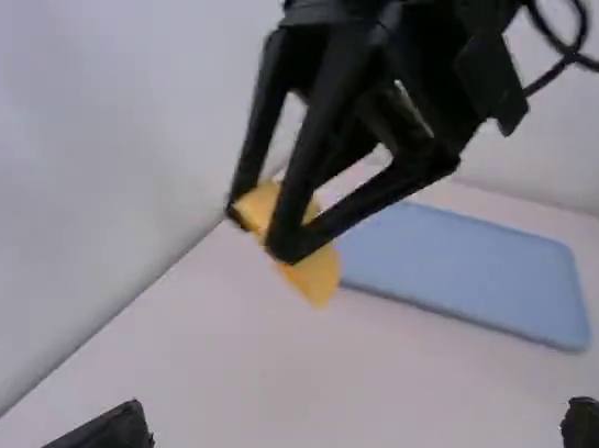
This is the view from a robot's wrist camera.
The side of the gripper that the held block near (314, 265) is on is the left.
